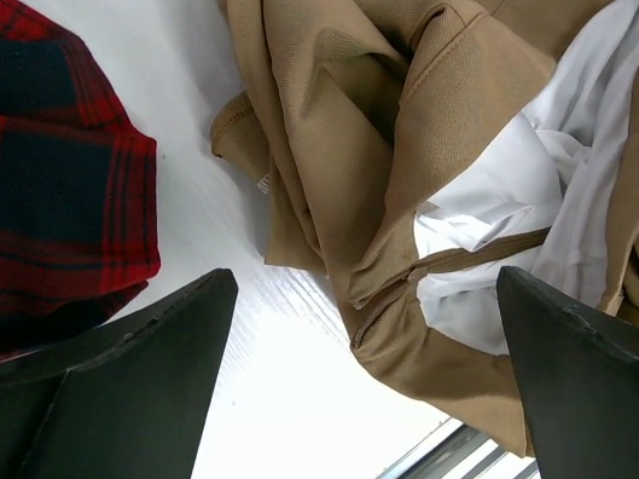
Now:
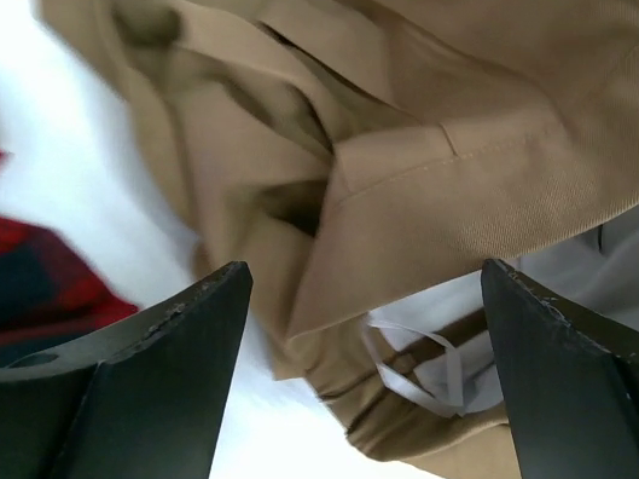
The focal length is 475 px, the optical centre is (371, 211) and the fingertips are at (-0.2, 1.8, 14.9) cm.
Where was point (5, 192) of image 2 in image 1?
out of view
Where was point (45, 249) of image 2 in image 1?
[68, 52]
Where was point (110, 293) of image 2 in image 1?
[128, 119]
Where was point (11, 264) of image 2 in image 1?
[34, 54]
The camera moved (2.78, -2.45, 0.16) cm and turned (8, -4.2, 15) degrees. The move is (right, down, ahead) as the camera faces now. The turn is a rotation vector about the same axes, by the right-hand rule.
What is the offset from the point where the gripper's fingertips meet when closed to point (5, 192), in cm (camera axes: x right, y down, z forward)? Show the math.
Match in image 1: out of view, so can't triangulate
Depth by eye: about 24.7 cm
Right of the camera: about -19.3 cm
Down from the camera: about -0.9 cm
From the fingertips = (right, down, depth) - fingertips = (-19.3, -0.9, 24.7) - (-0.2, 1.8, 14.9) = (-19.1, -2.7, 9.8) cm
Would the fingertips close on that exact spot? no
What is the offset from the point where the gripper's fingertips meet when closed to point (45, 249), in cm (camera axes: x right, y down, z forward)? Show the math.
Match in image 1: (68, 52)
Lens distortion: small
With the camera's turn undone = (68, 52) rotated by (-8, 4.2, -15) degrees = (101, 200)
Parallax in x = 101 - 45 = 56 px
Pixels from centre = 101 - 371 = -270 px
Depth = (focal length * move right - pixels from centre * move ahead) / parallax = (475 * 2.78 - (-270) * 0.16) / 56 = (1320.5 - (-43.2)) / 56 = 1363.7 / 56 = 24.4 cm
Right of the camera: about -17.0 cm
Down from the camera: about 2.0 cm
From the fingertips = (right, down, depth) - fingertips = (-17.0, 2.0, 24.4) - (-0.2, 1.8, 14.9) = (-16.8, 0.2, 9.5) cm
Would the fingertips close on that exact spot? no
